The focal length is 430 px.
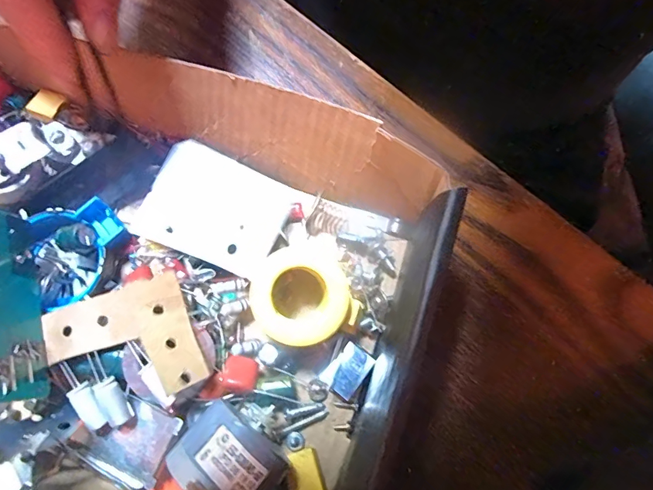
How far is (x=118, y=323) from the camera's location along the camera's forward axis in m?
0.142

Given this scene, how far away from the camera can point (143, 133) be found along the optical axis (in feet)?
0.580

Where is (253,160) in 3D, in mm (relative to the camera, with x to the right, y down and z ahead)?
(-31, -35, 175)

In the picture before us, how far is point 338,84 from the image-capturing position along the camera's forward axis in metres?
0.197

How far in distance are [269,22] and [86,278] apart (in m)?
0.144

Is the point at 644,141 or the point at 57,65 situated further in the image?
the point at 644,141

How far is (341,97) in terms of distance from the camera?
0.640ft

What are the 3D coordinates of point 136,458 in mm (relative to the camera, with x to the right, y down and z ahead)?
(-64, 72, 140)

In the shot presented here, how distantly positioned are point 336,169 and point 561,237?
95 millimetres

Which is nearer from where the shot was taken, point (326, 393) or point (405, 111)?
point (326, 393)

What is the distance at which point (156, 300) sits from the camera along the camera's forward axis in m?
0.142

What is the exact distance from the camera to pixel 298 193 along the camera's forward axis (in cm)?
17.7

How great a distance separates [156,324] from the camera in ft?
0.462

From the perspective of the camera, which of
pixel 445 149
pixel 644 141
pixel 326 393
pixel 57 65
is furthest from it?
pixel 644 141

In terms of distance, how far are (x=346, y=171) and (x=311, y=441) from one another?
100mm

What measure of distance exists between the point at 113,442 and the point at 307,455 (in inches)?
2.65

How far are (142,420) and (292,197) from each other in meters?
0.100

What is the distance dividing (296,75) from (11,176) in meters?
0.126

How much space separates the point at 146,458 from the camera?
0.457 ft

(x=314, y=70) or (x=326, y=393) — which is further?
(x=314, y=70)

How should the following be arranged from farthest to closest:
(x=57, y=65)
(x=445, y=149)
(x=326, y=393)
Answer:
(x=445, y=149)
(x=326, y=393)
(x=57, y=65)

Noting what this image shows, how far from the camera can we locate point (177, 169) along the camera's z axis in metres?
0.162

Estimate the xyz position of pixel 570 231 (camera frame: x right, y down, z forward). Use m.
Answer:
(0.097, -0.005, 0.183)
